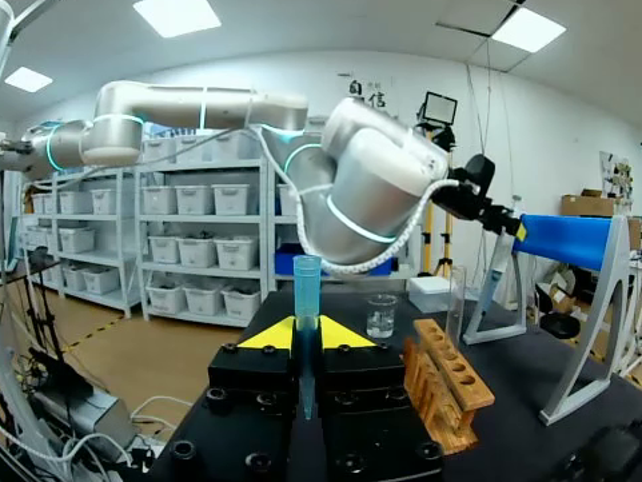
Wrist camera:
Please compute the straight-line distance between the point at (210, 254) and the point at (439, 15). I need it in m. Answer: Approximately 2.76 m.
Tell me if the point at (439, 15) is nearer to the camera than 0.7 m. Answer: No.
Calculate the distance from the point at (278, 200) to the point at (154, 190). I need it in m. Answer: Approximately 1.07 m.
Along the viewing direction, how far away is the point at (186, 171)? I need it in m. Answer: Approximately 2.32 m.
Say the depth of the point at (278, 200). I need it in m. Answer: Approximately 2.13 m.
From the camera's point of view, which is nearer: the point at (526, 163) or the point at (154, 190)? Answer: The point at (154, 190).
